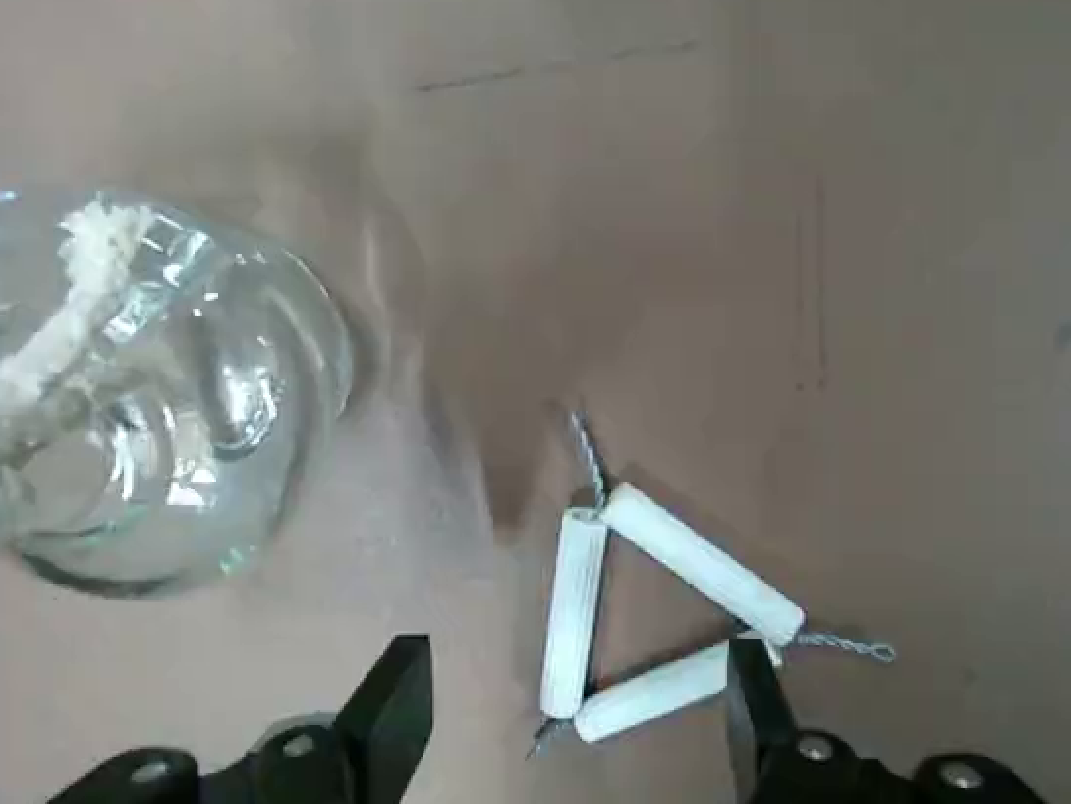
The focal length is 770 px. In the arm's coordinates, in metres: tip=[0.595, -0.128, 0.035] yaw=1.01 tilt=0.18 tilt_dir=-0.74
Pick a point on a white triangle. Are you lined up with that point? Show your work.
White triangle: at (700, 565)
Spot straight below the gripper: (595, 586)
Offset right in the picture ≈ 0.025 m
Offset up in the picture ≈ 0.007 m
Picture right, in the arm's axes = (cos(yaw), sin(yaw)) = (cos(1.01), sin(1.01)) = (0.532, 0.847)
Picture up, in the arm's axes = (-sin(yaw), cos(yaw)) = (-0.847, 0.532)
Move = offset right * picture right + offset up * picture up = 0.025 * (0.532, 0.847) + 0.007 * (-0.847, 0.532) = (0.007, 0.025) m
New position = tip + move = (0.595, -0.128) + (0.007, 0.025) = (0.602, -0.103) m
Distance to move = sqrt(0.007^2 + 0.025^2) = 0.026 m
Lined up (within 0.02 m)? 0.026 >= 0.02, so no
